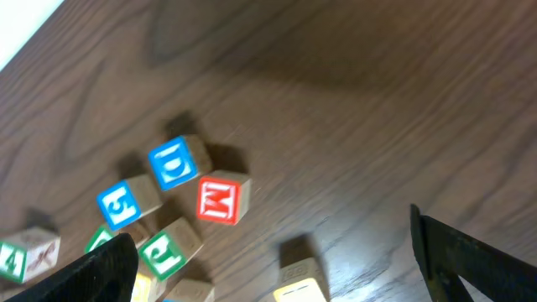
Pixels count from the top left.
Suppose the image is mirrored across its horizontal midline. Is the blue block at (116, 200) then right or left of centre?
left
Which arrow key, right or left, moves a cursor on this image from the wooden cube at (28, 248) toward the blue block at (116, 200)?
right
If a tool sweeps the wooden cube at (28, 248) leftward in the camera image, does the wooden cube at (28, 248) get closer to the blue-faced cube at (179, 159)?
no
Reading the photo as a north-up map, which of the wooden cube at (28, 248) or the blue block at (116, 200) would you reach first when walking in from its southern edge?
the wooden cube
